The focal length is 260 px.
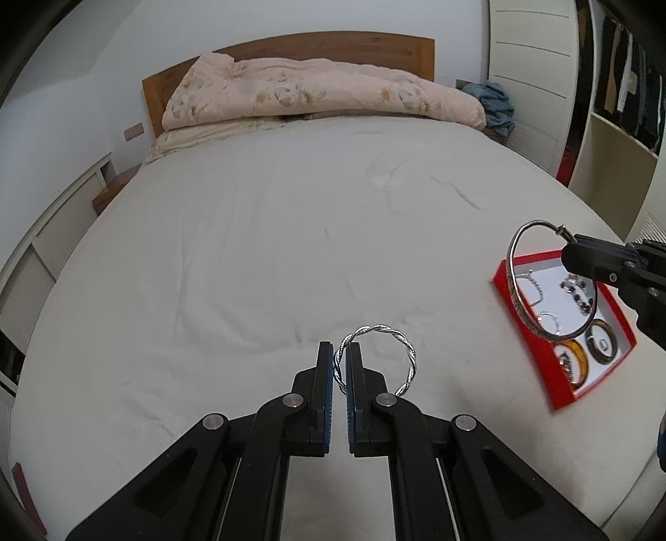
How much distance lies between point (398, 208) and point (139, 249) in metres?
0.515

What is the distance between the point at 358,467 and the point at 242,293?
9.56 inches

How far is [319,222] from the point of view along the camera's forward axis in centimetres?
40.9

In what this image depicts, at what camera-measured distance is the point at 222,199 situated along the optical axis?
0.499 metres

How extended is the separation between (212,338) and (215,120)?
109.0 cm

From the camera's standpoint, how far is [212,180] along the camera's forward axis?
22.95 inches

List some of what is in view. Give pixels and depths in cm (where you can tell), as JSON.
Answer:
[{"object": "red box", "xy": [560, 401]}, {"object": "bed", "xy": [250, 232], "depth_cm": 40.2}, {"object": "twisted silver bangle", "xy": [377, 357]}]

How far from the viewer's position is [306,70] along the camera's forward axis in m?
0.934

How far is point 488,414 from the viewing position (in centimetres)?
19.5

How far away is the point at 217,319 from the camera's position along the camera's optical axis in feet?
0.940

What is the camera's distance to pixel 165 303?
30.8cm

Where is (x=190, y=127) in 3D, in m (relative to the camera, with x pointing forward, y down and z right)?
(0.888, -0.725, -0.693)

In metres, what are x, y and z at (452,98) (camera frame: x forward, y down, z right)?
(0.922, -0.902, 0.554)

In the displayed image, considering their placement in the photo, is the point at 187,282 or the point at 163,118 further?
the point at 163,118

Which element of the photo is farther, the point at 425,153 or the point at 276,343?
the point at 425,153

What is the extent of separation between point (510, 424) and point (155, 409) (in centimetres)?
37.3

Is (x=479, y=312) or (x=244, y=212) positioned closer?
(x=479, y=312)

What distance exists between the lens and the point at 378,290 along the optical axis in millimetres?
308
